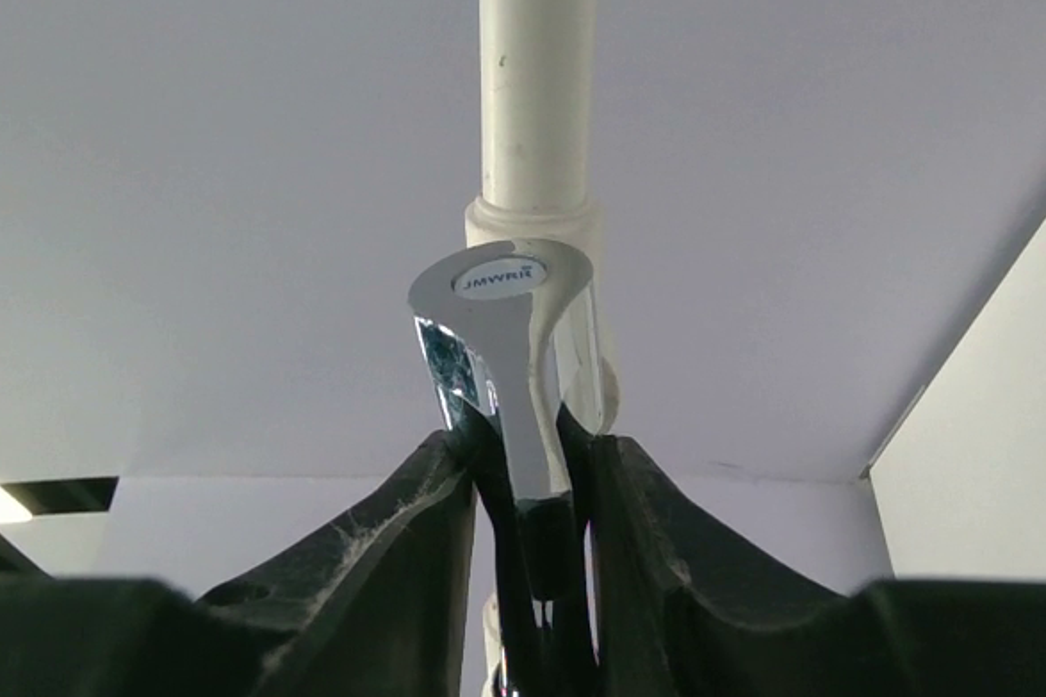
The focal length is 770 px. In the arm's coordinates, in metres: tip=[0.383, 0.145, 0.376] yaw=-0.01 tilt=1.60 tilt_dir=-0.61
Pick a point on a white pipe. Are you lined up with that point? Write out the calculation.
White pipe: at (533, 73)
Spot straight below the gripper: right of the image
Error right in the image: about 0.047 m, ignoring height (the point only appears left of the landing spot because of the viewpoint)
Error up in the image: about -0.073 m
Image right, in the arm's axes = (cos(yaw), sin(yaw)) = (cos(-0.01), sin(-0.01)) = (1.000, -0.010)
Image up, in the arm's axes = (-sin(yaw), cos(yaw)) = (0.010, 1.000)
Move = error right * image right + error up * image up = 0.047 * (1.000, -0.010) + (-0.073) * (0.010, 1.000) = (0.046, -0.073) m
New position = tip + move = (0.383, 0.145) + (0.046, -0.073) = (0.429, 0.072) m
Length of the move = sqrt(0.046^2 + (-0.073)^2) = 0.086 m
Lined up (within 0.02 m)? 0.086 >= 0.02, so no
